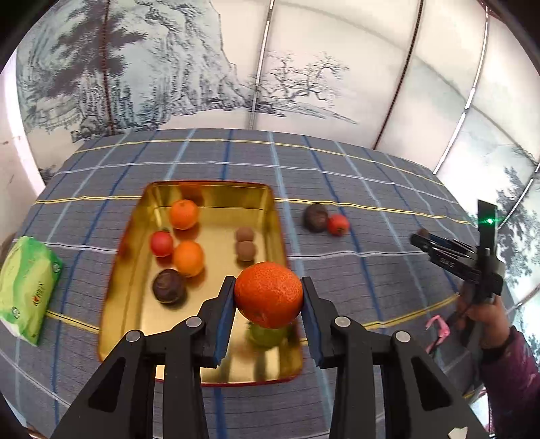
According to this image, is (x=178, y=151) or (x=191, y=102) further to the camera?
(x=191, y=102)

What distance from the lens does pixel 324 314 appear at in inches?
3.16

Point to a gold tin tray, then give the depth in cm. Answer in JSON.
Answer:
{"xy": [216, 192], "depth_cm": 28.1}

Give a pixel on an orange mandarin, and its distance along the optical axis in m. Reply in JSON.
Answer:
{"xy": [269, 290], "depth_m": 0.094}

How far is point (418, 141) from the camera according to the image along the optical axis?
69.0 cm

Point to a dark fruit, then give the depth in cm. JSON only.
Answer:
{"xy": [316, 218], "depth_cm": 28.9}

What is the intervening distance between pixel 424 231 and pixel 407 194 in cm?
24.5

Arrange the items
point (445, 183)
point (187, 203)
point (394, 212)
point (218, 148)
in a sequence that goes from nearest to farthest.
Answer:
point (187, 203) → point (394, 212) → point (218, 148) → point (445, 183)

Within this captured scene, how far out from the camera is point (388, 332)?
20.8 centimetres

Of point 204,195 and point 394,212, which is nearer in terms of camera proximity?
point 204,195

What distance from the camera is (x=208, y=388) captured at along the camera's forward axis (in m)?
0.147

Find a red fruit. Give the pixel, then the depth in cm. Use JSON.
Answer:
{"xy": [338, 225], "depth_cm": 28.8}

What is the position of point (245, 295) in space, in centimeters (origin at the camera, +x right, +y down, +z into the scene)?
(-1.1, 3.2, 9.6)

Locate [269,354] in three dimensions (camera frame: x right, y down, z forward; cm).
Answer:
(0.0, 12.4, 18.1)

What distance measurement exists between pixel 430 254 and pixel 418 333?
11.3cm

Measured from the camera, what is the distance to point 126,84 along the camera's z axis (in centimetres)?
40.3

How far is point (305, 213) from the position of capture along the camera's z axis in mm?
294

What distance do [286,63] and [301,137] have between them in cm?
25.5

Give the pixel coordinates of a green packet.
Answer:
(27, 287)

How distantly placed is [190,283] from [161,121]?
58.8 centimetres

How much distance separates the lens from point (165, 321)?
0.183 meters

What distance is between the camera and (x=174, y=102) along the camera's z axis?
0.511 m
